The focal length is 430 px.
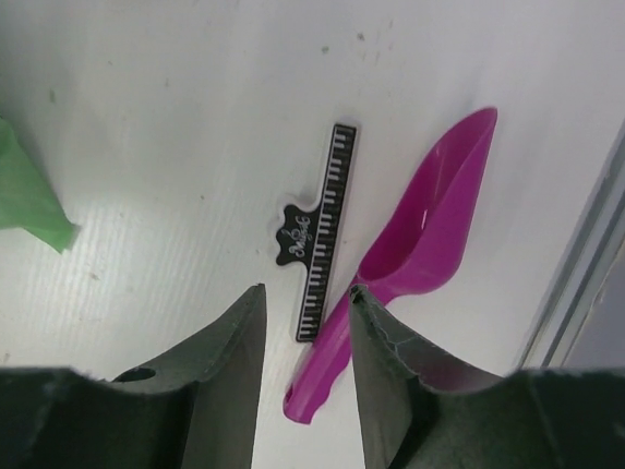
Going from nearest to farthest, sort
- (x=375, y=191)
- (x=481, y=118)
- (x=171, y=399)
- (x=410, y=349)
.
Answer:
(x=171, y=399), (x=410, y=349), (x=481, y=118), (x=375, y=191)

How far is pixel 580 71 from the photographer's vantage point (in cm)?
27.4

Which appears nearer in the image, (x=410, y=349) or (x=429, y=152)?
(x=410, y=349)

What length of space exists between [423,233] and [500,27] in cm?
14.8

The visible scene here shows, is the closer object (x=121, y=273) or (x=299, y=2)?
(x=299, y=2)

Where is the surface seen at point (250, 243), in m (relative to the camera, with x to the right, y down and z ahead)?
(-0.041, 0.006, 0.284)

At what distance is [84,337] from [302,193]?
0.180 meters

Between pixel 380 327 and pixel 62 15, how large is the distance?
0.902 feet

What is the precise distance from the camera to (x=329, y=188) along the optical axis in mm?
270

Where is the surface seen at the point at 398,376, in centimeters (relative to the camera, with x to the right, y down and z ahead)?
(1.5, 2.4, 7.1)

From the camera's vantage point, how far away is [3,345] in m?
0.289

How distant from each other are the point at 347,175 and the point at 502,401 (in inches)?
9.42

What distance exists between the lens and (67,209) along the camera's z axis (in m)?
0.276

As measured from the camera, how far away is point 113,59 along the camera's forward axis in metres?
0.262

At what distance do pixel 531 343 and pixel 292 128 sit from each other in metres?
0.229

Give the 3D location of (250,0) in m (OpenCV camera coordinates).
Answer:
(-0.038, -0.141, 0.260)

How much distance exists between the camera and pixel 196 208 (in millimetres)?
279

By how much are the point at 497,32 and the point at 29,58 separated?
11.39 inches

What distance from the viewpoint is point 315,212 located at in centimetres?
26.9

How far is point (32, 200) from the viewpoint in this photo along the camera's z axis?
26.7 centimetres

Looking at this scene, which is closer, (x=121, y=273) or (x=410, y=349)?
(x=410, y=349)

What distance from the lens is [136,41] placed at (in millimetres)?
261

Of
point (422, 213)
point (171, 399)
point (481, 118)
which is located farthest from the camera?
point (422, 213)
